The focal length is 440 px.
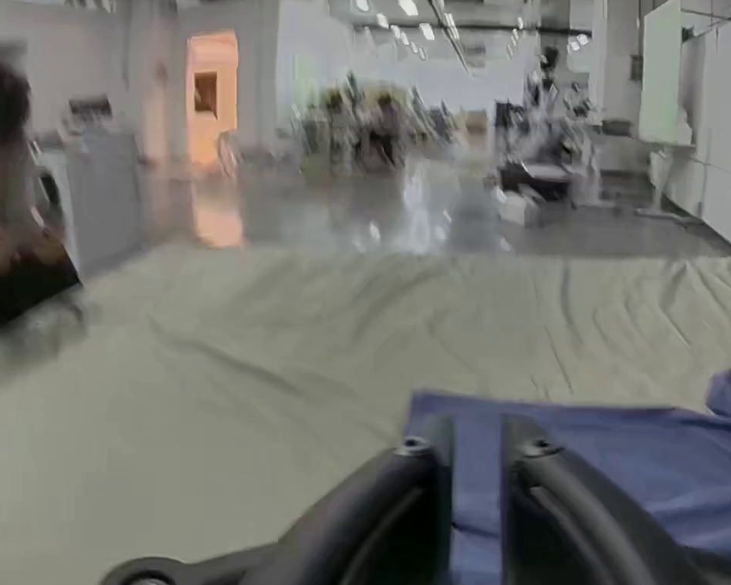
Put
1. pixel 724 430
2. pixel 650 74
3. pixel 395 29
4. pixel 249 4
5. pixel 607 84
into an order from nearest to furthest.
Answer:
1. pixel 724 430
2. pixel 650 74
3. pixel 607 84
4. pixel 249 4
5. pixel 395 29

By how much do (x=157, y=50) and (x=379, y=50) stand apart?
406.1 centimetres

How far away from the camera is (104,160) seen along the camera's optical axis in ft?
7.492

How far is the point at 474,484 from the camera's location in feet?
1.492

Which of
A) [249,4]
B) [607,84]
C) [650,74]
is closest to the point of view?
[650,74]

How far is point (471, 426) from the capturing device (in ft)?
1.787

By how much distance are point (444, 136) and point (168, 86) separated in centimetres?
495.1

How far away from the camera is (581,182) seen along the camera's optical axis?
426.3 centimetres

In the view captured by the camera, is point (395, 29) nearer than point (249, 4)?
No

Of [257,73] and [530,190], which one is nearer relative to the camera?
[530,190]

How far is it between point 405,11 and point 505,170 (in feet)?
16.057

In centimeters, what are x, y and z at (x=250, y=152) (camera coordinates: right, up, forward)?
(-197.5, 222.9, 693.0)

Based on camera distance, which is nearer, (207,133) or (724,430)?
(724,430)

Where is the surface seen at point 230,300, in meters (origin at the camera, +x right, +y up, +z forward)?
(-0.294, -0.023, 0.939)

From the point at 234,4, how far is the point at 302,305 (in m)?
7.515

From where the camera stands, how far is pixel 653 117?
3.385 meters

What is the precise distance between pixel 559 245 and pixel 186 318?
2.492m

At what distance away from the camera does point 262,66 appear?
657.9 cm

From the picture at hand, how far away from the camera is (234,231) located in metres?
3.353

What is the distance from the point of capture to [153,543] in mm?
390

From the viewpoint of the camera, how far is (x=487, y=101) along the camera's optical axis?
6692 mm

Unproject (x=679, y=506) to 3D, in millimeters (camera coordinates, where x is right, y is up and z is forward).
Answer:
(323, -255, 362)

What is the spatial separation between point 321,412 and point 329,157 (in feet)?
19.307
